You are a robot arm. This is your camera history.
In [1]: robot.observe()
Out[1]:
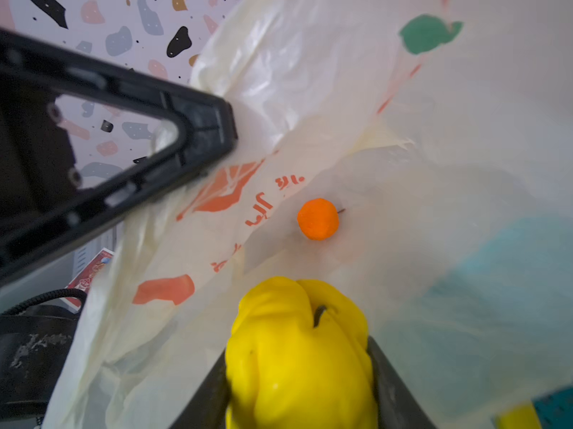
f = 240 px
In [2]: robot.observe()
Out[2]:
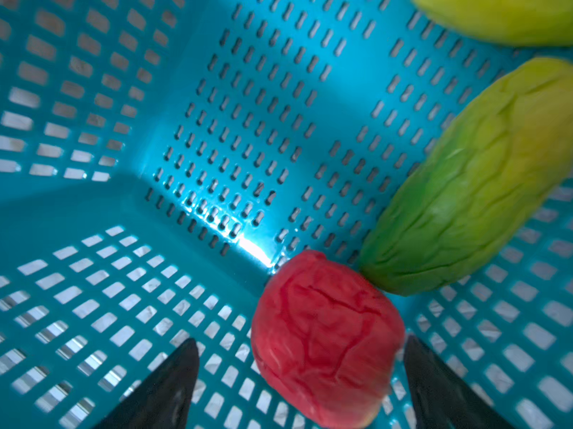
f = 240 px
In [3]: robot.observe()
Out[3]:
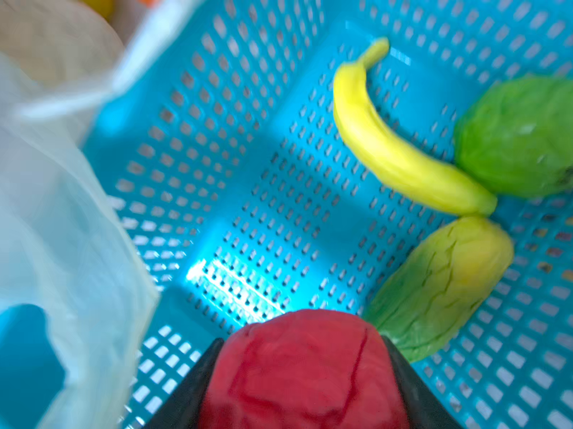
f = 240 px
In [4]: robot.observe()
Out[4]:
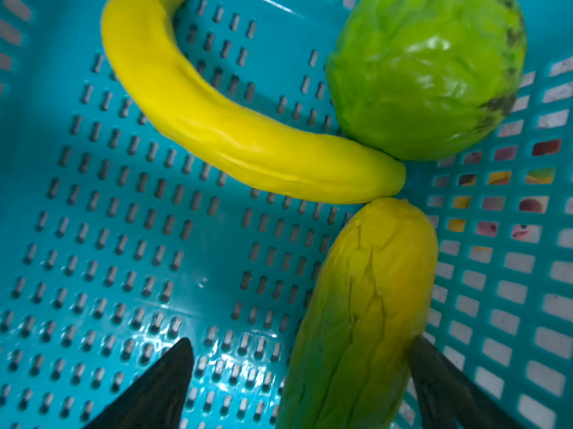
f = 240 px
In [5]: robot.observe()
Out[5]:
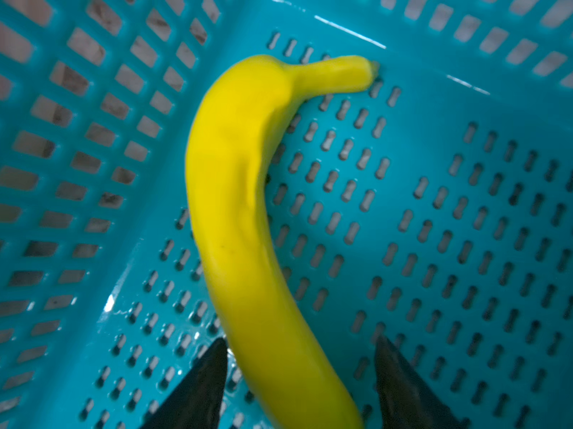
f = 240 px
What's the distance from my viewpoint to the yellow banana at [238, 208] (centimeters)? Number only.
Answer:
8
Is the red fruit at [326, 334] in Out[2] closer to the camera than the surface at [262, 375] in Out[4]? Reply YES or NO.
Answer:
YES
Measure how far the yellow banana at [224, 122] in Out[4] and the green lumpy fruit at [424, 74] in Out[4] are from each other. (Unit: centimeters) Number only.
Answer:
7
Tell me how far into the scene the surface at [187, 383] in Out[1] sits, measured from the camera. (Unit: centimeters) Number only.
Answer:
28
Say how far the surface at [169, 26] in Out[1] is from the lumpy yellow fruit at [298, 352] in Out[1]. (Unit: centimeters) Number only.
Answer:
48
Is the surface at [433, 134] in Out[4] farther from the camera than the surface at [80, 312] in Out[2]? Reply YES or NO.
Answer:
NO
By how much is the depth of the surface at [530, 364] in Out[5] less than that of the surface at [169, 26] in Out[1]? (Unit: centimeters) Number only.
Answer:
30
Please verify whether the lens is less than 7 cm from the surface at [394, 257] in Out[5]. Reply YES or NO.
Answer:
NO
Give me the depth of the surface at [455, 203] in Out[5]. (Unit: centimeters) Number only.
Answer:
10
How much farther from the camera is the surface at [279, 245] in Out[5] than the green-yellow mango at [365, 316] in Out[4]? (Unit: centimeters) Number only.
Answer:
2
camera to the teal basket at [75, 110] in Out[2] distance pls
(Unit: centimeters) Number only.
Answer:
13
